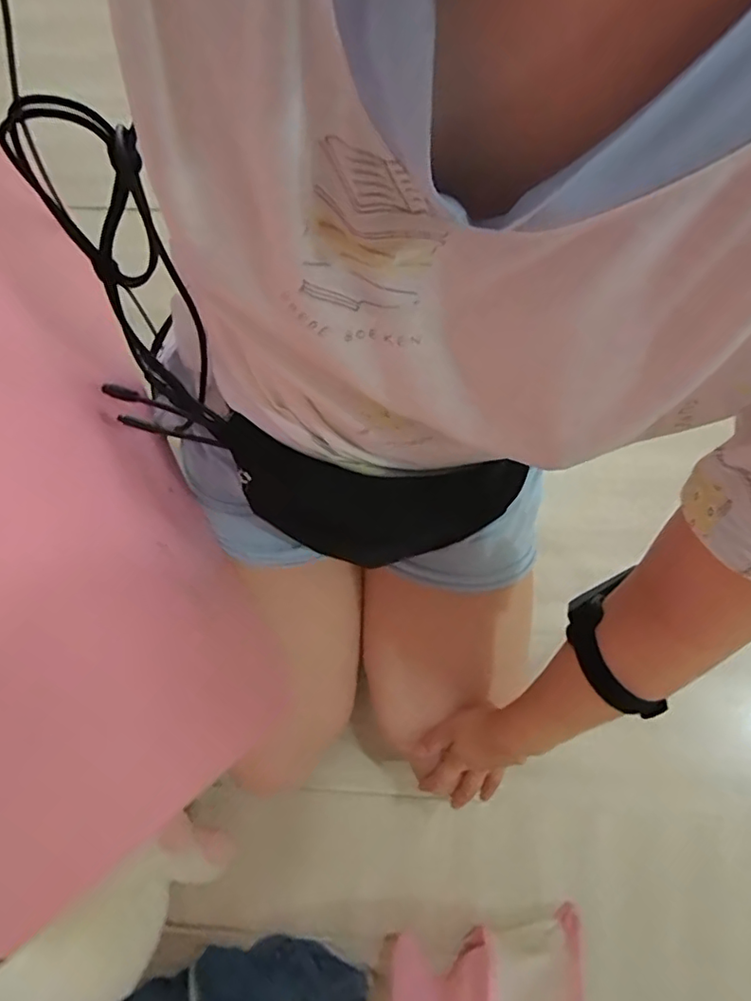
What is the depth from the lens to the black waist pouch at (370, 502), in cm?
42.9
